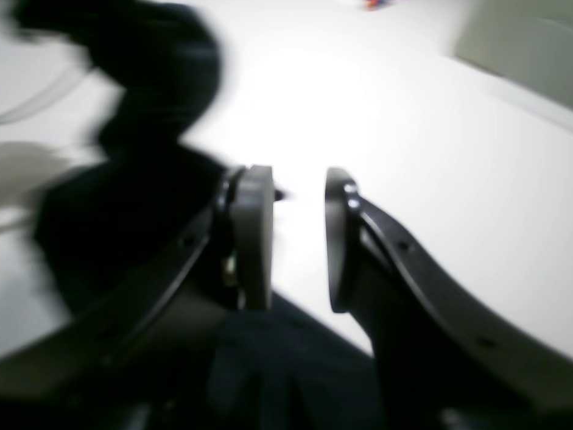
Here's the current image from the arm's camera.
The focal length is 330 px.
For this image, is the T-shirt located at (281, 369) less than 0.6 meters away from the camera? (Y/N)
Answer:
Y
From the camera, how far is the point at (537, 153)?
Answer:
about 0.405 meters
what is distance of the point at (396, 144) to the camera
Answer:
about 0.397 meters
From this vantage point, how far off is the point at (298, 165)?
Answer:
about 0.365 meters
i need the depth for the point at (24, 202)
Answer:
about 0.305 meters
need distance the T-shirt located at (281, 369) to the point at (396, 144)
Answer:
about 0.286 meters
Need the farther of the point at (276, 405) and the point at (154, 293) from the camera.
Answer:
the point at (276, 405)
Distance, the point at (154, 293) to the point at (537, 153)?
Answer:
about 0.486 meters
